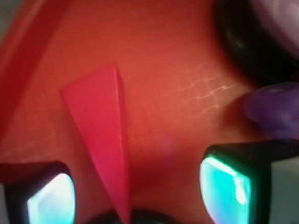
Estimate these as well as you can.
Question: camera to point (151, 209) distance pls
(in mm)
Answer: 90 mm.

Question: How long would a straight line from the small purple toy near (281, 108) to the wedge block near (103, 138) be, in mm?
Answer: 75 mm.

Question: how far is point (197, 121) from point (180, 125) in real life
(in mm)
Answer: 10 mm.

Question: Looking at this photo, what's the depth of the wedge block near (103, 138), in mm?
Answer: 64 mm.

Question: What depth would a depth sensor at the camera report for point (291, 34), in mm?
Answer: 75 mm.

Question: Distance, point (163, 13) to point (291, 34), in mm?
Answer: 67 mm.

